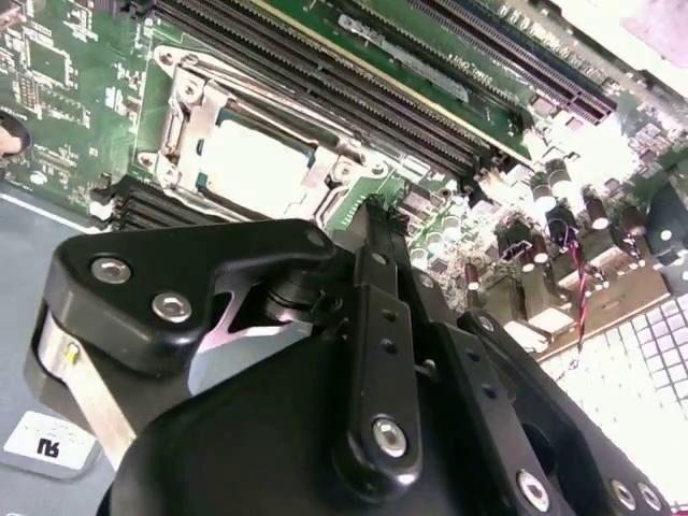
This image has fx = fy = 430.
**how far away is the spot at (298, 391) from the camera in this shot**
~0.07 meters

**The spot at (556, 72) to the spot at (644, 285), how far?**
~0.10 meters

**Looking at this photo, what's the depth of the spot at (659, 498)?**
~0.08 meters

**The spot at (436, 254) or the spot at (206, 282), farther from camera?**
the spot at (436, 254)

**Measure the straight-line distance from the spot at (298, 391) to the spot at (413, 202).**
~0.13 meters

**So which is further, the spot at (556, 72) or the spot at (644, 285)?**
the spot at (644, 285)

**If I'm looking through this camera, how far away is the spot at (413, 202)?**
~0.19 meters

